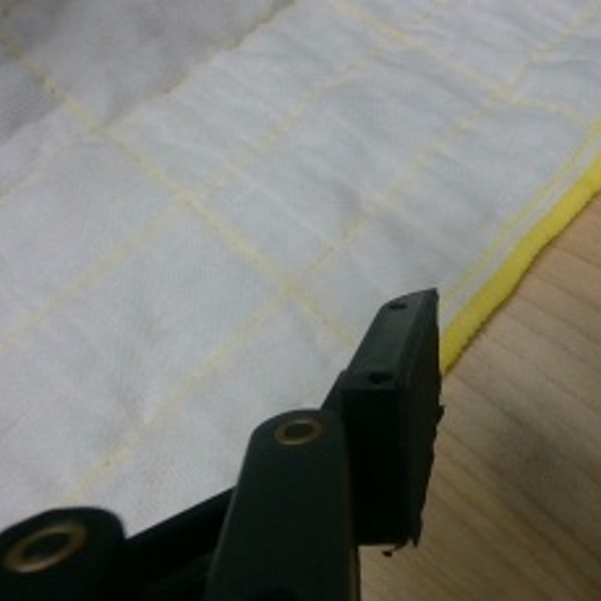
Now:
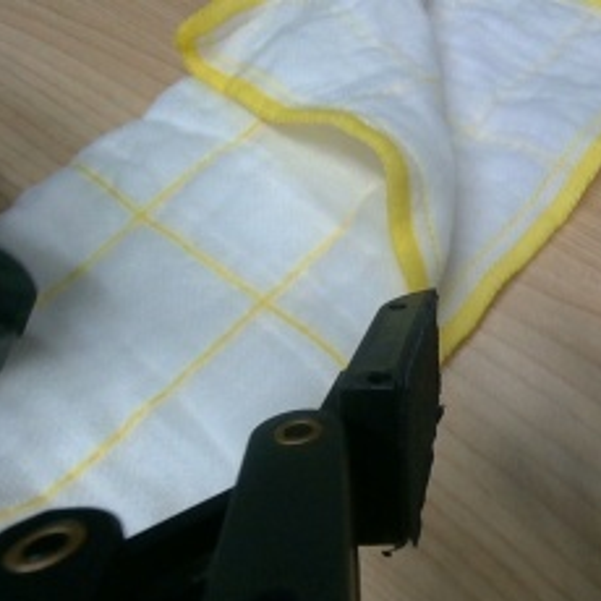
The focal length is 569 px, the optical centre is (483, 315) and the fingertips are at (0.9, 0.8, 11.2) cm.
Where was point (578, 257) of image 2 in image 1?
out of view
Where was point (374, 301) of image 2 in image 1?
[409, 268]
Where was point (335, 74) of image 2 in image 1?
[366, 35]
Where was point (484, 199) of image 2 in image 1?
[520, 163]
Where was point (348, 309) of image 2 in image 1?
[383, 278]
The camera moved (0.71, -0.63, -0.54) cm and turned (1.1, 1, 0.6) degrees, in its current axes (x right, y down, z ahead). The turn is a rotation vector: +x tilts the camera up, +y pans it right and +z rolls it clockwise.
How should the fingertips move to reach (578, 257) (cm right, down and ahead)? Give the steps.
Match in image 1: out of view, so can't triangulate
Estimated depth ~ 16.9 cm
Right of the camera = (x - centre x) * depth / focal length = (578 - 483) * 16.9 / 569 = 2.8 cm
Down from the camera = (y - centre y) * depth / focal length = (257 - 315) * 16.9 / 569 = -1.7 cm
Offset = (right, down, depth) - fingertips = (2.8, -1.7, 16.9) - (0.9, 0.8, 11.2) = (1.9, -2.5, 5.7) cm
Between the fingers? no
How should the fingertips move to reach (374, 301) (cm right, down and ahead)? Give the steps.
Match in image 1: (409, 268)
Lens distortion: small
With the camera's turn undone = (409, 268) rotated by (-1.1, -1, -0.6) degrees = (399, 280)
Parallax in x = 399 - 374 = 25 px
Pixels from centre = 399 - 483 = -84 px
Depth = (focal length * move right - pixels from centre * move ahead) / parallax = (569 * 0.71 - (-84) * (-0.54)) / 25 = (403.99 - 45.36) / 25 = 358.63 / 25 = 14.3 cm
Right of the camera = (x - centre x) * depth / focal length = (374 - 483) * 14.3 / 569 = -2.7 cm
Down from the camera = (y - centre y) * depth / focal length = (301 - 315) * 14.3 / 569 = -0.4 cm
Offset = (right, down, depth) - fingertips = (-2.7, -0.4, 14.3) - (0.9, 0.8, 11.2) = (-3.6, -1.2, 3.1) cm
Between the fingers? no
